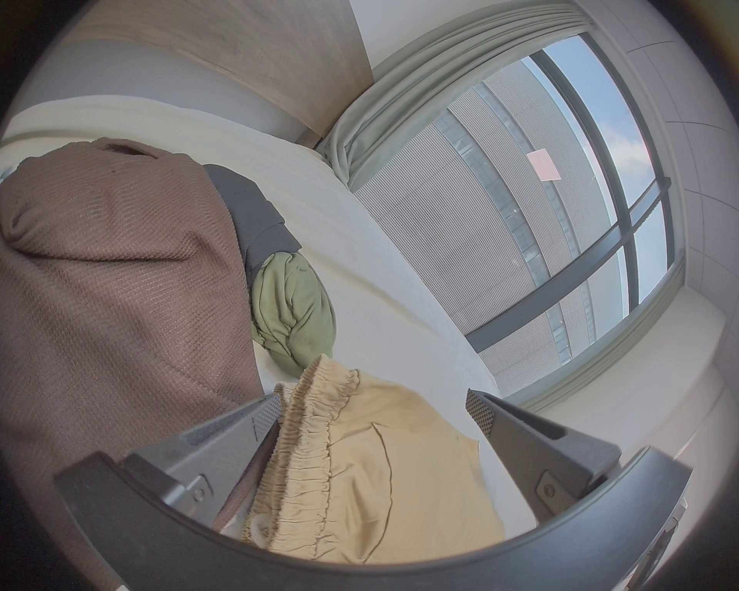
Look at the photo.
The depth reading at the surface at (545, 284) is 1.12m.
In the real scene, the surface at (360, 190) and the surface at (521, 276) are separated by 1.17m, point to point.
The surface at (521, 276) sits 1.14m from the camera.
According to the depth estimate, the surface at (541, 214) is 0.95m from the camera.
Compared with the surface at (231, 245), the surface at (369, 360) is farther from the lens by 0.14m.
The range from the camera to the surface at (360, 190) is 1.04m.
